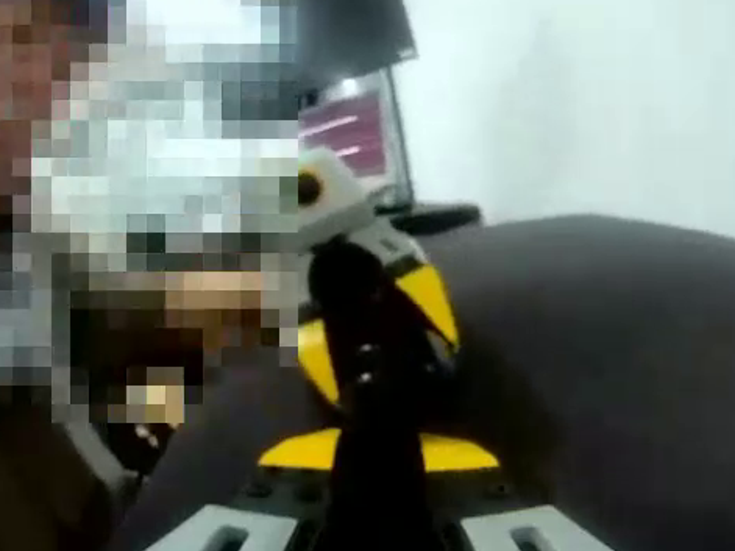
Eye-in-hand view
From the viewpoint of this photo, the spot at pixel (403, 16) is 50.0 cm away.
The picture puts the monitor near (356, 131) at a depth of 69.8 cm.
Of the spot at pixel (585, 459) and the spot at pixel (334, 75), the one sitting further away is the spot at pixel (334, 75).
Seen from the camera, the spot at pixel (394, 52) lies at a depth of 54.7 cm.
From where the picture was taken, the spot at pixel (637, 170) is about 46.5 cm away.
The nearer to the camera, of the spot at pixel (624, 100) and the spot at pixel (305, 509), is the spot at pixel (305, 509).
